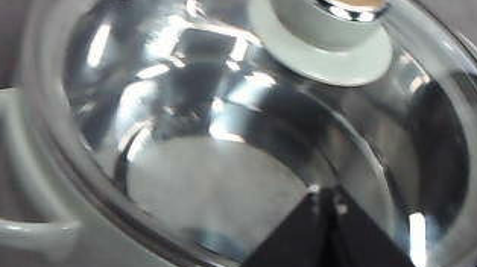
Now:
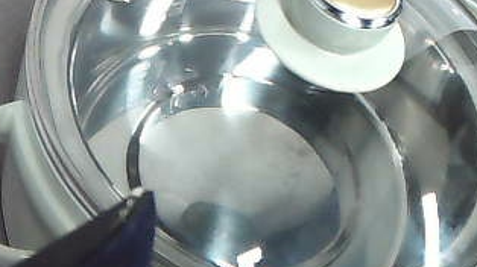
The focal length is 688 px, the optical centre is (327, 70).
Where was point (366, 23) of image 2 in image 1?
[354, 16]
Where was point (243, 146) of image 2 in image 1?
[231, 166]
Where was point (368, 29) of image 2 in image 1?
[356, 22]
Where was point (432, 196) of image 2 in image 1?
[419, 212]
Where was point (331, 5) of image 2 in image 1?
out of view
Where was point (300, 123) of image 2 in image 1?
[289, 152]
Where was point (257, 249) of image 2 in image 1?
hidden
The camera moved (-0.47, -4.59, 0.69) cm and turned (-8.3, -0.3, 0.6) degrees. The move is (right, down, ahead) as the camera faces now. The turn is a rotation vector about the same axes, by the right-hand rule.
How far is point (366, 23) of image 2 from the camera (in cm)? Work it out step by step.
Match in image 1: (354, 16)
Lens distortion: small
Without the rotation = (354, 16) rotated by (8.3, 0.3, -0.6) degrees = (357, -86)
Shift in y = -86 − 23 = -109 px
Pixels from centre = -86 − 70 = -156 px
Depth = (focal length × move down − pixels from centre × move ahead) / shift = (688 × (-4.59) − (-156) × 0.69) / (-109) = (-3157.92 − (-107.64)) / (-109) = -3050.28 / (-109) = 28.0 cm
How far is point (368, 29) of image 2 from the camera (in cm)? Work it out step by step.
Match in image 1: (356, 22)
Lens distortion: small
Without the rotation = (356, 22) rotated by (8.3, 0.3, -0.6) degrees = (359, -80)
Shift in y = -80 − 29 = -109 px
Pixels from centre = -80 − 70 = -150 px
Depth = (focal length × move down − pixels from centre × move ahead) / shift = (688 × (-4.59) − (-150) × 0.69) / (-109) = (-3157.92 − (-103.5)) / (-109) = -3054.42 / (-109) = 28.0 cm
